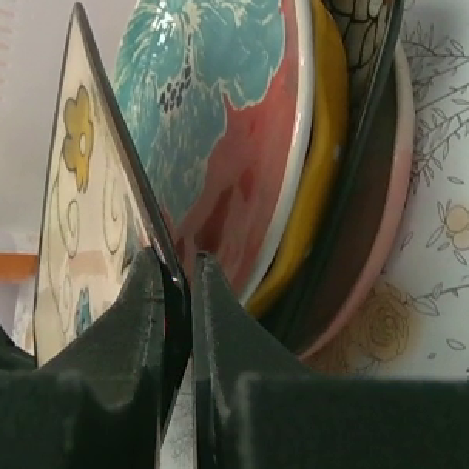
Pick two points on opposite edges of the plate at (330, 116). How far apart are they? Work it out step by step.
Physical span ≈ 10.3 cm
Edge pixels: (281, 291), (337, 26)
Span in the image = √((337 − 281)² + (291 − 26)²) = 271 px
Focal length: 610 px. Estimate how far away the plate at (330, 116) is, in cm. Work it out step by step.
Distance from the camera = focal length × physical span / span in the image = 610 × 10.3 / 271 = 23.2 cm
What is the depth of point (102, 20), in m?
0.427
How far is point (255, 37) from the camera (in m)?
0.259
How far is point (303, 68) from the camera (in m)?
0.197
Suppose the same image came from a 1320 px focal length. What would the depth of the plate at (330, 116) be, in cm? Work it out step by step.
Distance from the camera = focal length × physical span / span in the image = 1320 × 10.3 / 271 = 50.2 cm
